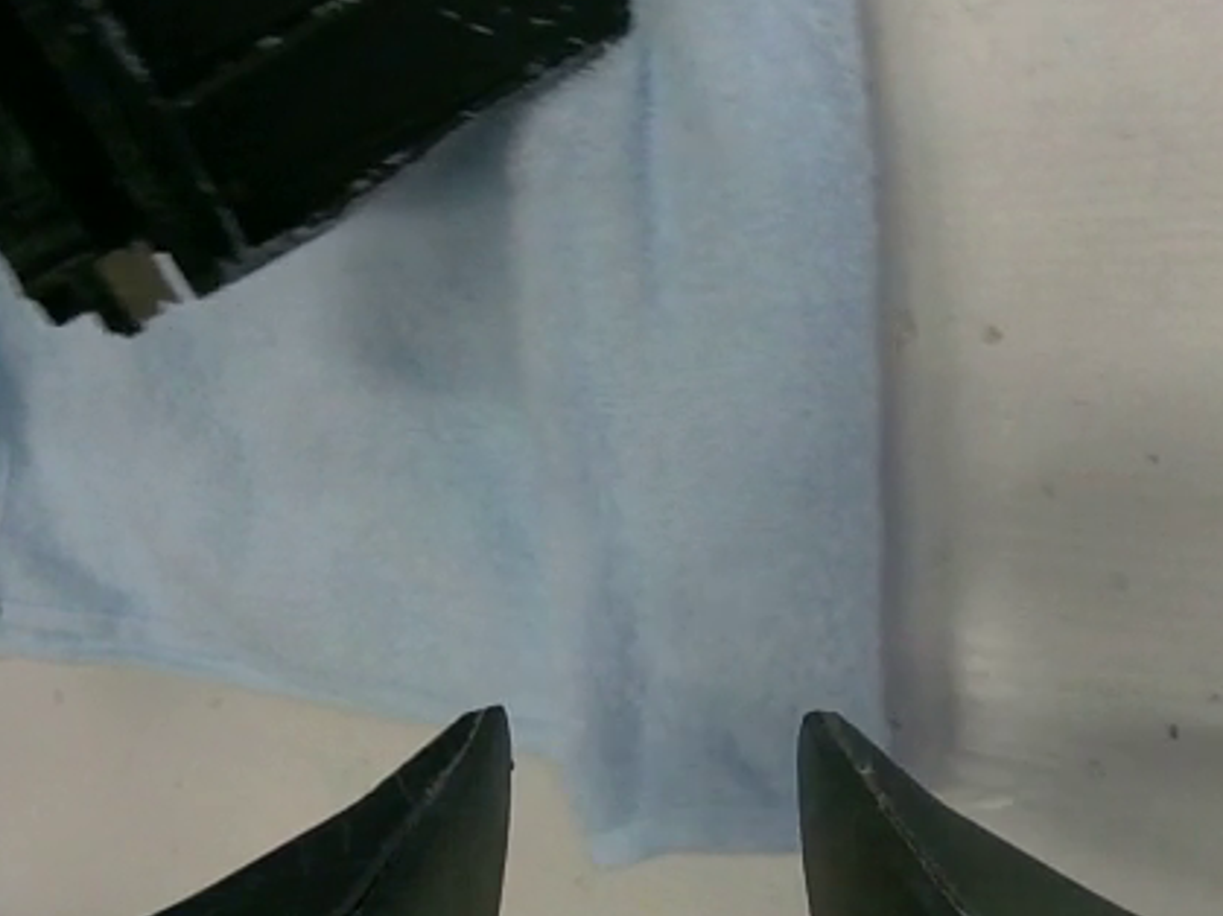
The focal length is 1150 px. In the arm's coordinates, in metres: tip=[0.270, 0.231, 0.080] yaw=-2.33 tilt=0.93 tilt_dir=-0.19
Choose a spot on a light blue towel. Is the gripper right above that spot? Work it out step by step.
Light blue towel: pixel (526, 444)
Where the gripper would land: (850, 671)
Offset right in the image ≈ -0.069 m
Offset up in the image ≈ 0.038 m
Image right, in the arm's axes = (cos(yaw), sin(yaw)) = (cos(-2.33), sin(-2.33)) = (-0.688, -0.725)
Image up, in the arm's axes = (-sin(yaw), cos(yaw)) = (0.725, -0.688)
Move = offset right × image right + offset up × image up = -0.069 × (-0.688, -0.725) + 0.038 × (0.725, -0.688) = (0.075, 0.024) m
New position = tip + move = (0.270, 0.231) + (0.075, 0.024) = (0.345, 0.255) m
Distance to move = √(0.075² + 0.024²) = 0.079 m
Lined up (within 0.02 m)? 0.079 ≥ 0.02, so no
